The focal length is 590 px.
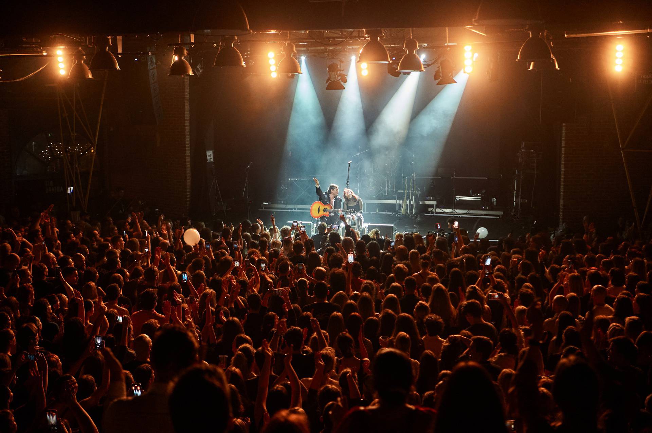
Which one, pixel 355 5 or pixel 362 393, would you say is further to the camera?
pixel 355 5

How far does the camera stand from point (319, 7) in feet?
18.3

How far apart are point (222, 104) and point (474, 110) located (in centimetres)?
716

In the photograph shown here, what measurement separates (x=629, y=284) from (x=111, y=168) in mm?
13636

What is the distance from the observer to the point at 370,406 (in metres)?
2.26

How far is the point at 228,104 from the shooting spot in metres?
17.4

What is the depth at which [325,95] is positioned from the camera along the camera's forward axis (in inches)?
703

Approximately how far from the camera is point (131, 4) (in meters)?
5.12

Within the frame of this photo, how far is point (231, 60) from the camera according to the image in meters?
6.47

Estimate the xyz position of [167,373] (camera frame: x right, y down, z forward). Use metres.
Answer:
(-0.65, 0.64, 2.39)

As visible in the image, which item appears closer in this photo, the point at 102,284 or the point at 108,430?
the point at 108,430

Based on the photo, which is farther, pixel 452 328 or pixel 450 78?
pixel 450 78

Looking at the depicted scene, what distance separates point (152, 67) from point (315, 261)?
7303mm

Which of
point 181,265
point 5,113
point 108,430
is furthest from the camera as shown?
point 5,113

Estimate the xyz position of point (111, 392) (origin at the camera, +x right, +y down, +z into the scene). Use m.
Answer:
(-1.02, 0.84, 2.80)

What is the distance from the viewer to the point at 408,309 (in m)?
5.33

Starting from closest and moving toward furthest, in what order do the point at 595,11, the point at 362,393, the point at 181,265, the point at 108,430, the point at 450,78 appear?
the point at 108,430 < the point at 362,393 < the point at 595,11 < the point at 181,265 < the point at 450,78

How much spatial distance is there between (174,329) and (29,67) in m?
14.0

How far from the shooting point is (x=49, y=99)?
14797 millimetres

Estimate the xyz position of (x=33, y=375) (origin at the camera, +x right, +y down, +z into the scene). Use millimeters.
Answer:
(-1507, 820, 3023)

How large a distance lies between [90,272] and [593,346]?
14.7 feet

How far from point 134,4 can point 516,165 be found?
12281mm

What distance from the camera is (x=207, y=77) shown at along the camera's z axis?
48.0ft
